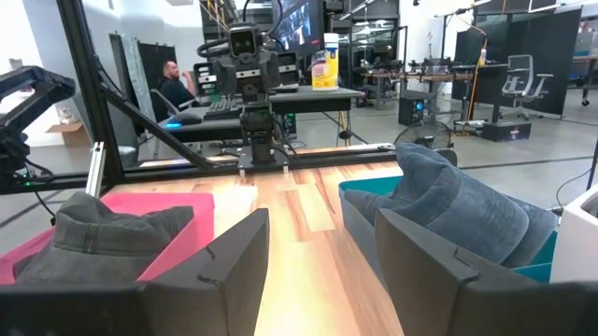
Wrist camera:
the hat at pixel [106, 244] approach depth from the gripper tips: 167 mm
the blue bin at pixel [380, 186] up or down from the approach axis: down
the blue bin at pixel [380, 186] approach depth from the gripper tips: 352 mm
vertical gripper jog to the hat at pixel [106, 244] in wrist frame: 126 mm down
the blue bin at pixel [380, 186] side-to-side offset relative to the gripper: 125 mm right
